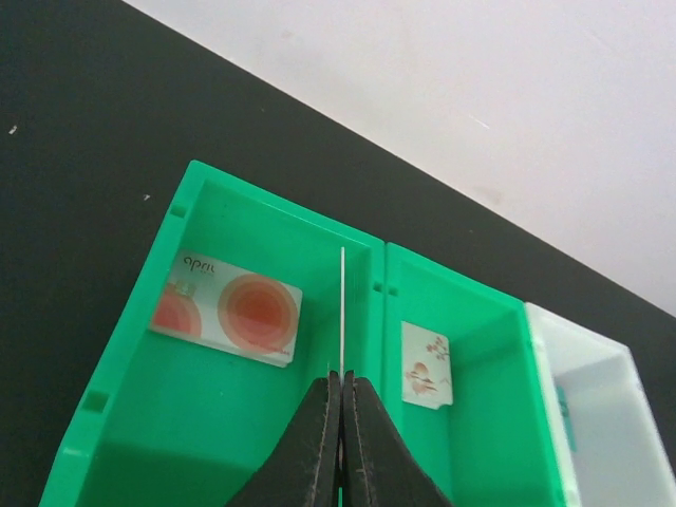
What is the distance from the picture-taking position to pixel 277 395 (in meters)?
0.252

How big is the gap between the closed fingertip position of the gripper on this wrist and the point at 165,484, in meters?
0.158

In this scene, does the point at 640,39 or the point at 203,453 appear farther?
the point at 640,39

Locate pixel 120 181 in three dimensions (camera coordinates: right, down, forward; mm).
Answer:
(-147, -51, 277)

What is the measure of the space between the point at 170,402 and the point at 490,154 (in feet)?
1.276

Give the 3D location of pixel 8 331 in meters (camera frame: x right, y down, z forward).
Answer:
(-0.166, 0.037, 0.205)

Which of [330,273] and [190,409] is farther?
[330,273]

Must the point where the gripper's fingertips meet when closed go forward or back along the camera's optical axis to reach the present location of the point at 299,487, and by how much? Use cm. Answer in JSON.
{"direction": "back", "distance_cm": 4.4}

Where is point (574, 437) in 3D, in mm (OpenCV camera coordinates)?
(193, 149, 338)

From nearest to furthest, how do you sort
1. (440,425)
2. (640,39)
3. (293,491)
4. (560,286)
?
(293,491), (440,425), (640,39), (560,286)

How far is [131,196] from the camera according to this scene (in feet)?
0.902

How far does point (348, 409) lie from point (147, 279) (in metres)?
0.129

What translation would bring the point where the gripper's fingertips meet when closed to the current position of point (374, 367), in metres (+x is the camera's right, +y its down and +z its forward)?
(0.017, 0.021, 0.108)

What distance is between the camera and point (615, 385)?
0.326 metres

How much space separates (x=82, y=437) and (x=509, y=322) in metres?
0.256

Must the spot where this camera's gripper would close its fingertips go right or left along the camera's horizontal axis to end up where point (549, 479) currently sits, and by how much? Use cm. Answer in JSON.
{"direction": "right", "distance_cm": 11.5}

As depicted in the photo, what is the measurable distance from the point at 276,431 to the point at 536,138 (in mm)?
376

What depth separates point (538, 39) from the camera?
350mm

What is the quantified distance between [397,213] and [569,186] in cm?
21.5

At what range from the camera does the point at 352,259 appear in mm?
254

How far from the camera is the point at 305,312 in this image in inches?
11.29

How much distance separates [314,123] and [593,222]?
357 mm

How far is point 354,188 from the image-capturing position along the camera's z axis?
39.3 cm

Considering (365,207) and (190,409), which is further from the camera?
(365,207)

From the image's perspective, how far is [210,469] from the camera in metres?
0.215

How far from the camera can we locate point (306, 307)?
289mm

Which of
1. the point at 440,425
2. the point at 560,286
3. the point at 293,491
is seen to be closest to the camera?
the point at 293,491
